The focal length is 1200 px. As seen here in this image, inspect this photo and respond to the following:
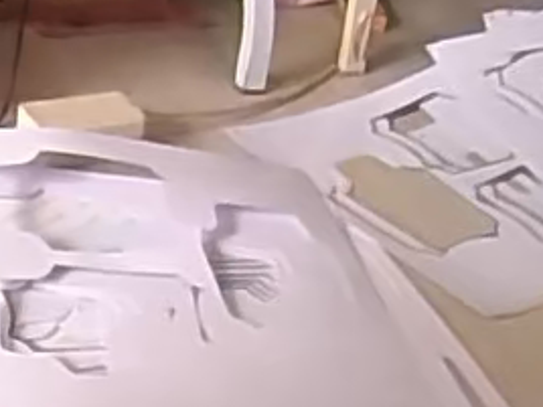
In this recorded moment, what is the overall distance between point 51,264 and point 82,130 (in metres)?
0.169

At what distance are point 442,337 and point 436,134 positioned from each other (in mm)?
326

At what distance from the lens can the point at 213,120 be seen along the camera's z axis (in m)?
1.126

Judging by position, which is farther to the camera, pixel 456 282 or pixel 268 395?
pixel 456 282

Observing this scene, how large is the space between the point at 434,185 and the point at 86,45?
15.32 inches

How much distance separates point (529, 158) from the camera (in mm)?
1158

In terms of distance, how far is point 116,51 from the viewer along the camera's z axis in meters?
1.243

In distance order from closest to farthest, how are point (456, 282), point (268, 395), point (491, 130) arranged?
point (268, 395) → point (456, 282) → point (491, 130)

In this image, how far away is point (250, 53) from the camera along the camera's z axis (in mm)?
1187

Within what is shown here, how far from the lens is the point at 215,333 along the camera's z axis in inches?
33.68

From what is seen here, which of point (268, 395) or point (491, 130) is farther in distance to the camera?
point (491, 130)

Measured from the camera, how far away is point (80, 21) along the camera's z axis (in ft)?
4.197

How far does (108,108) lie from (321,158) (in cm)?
20.2

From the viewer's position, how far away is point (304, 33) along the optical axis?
1293 mm

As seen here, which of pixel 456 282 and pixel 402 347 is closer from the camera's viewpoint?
pixel 402 347

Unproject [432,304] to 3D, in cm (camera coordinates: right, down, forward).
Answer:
(12.2, 7.8, 93.8)

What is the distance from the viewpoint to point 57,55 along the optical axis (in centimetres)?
121.5

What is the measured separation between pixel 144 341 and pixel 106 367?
0.131 ft

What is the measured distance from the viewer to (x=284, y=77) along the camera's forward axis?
124.7 centimetres

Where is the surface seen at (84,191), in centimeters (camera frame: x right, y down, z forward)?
(-15.5, -1.0, 98.2)

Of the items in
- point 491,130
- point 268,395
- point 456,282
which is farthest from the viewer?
point 491,130

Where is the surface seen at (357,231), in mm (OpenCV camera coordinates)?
(71, 24, 1023)

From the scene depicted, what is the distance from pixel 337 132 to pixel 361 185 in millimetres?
90
